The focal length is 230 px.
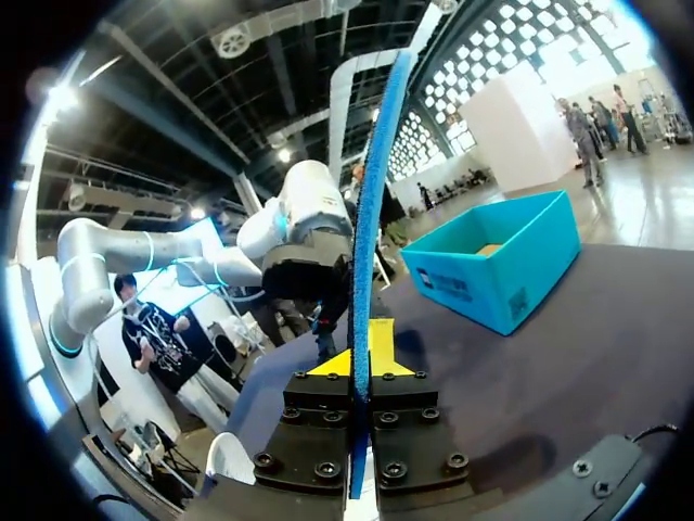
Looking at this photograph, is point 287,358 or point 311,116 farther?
point 311,116

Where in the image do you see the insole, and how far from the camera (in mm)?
(363, 217), 73 mm

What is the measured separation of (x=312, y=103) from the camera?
4.909m

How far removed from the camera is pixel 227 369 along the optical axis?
2.497m

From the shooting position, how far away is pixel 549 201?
0.360 m

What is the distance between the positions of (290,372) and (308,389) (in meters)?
0.594

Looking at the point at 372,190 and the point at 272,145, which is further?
the point at 272,145

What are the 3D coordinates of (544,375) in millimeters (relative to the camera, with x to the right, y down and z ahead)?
(229, 135, 193)

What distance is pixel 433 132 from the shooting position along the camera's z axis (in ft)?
20.230

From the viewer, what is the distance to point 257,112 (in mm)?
4264

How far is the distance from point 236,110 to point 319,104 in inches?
90.35

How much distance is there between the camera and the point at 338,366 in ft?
0.296

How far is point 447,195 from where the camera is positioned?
21.130 feet

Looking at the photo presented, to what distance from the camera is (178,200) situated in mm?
4713

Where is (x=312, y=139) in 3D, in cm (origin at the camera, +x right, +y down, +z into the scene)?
(-155.7, -400.9, 627.3)

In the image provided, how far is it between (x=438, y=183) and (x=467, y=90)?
3.223 m

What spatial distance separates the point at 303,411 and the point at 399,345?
42.1 centimetres

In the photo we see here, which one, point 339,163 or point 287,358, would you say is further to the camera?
point 339,163
